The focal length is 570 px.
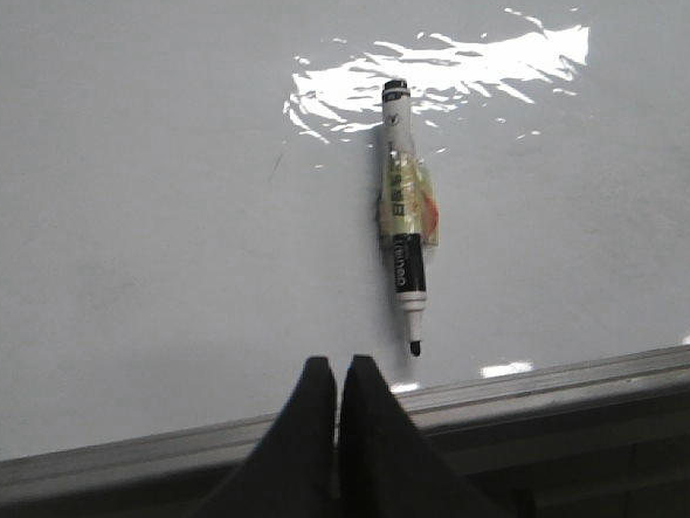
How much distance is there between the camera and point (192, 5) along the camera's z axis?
31.7cm

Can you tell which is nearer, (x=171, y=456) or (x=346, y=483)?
(x=346, y=483)

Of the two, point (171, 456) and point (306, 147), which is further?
point (306, 147)

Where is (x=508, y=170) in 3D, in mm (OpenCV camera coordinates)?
(88, -48, 310)

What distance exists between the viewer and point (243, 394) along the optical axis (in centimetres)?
27.6

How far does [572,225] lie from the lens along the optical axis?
0.307 metres

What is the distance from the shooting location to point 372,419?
8.9 cm

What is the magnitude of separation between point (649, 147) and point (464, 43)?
11.7cm

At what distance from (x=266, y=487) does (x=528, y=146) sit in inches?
11.04

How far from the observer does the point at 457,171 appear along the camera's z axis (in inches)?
12.13

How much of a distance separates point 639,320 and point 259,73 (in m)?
0.238

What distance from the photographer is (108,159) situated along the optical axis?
11.64 inches

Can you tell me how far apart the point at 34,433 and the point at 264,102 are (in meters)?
0.195

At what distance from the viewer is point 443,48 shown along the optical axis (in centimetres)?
32.3

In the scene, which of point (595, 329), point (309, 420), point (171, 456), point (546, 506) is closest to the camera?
point (309, 420)

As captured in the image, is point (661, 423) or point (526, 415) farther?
point (661, 423)

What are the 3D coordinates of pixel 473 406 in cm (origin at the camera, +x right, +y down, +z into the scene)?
(6.1, 7.0, 28.2)

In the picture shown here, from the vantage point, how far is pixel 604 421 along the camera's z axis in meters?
0.305

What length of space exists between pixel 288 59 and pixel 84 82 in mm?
109

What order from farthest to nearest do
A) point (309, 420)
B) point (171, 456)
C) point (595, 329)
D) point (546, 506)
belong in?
point (546, 506) → point (595, 329) → point (171, 456) → point (309, 420)

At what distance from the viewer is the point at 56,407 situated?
0.269m

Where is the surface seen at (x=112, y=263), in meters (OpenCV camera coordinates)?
(-0.114, 0.002, 0.285)

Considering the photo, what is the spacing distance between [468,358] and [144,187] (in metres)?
0.185
